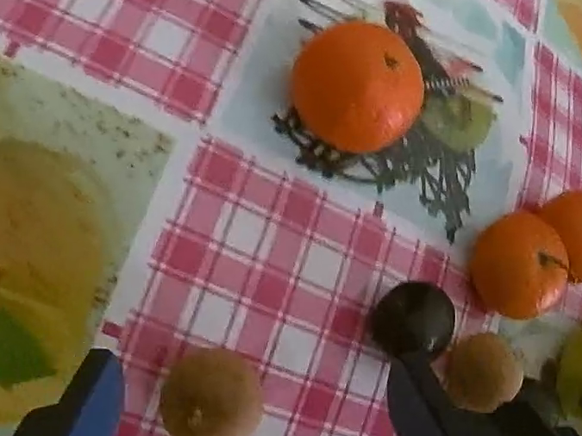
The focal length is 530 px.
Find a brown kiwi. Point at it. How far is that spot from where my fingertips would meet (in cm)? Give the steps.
Where the fingertips would meet: pixel (249, 356), depth ~ 13.1 cm
Brown kiwi: pixel (212, 399), depth ~ 11.9 cm
Forward = object depth - fingertip depth = 11.9 - 13.1 = -1.2 cm
Right of the fingertips ~ -0.9 cm
Down from the fingertips ~ 0.8 cm
Distance = sqrt(forward**2 + right**2 + down**2) = sqrt((-1.2)**2 + (-0.9)**2 + 0.8**2) = 1.7 cm
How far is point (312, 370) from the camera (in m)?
0.152
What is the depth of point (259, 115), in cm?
16.0
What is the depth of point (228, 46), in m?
0.161
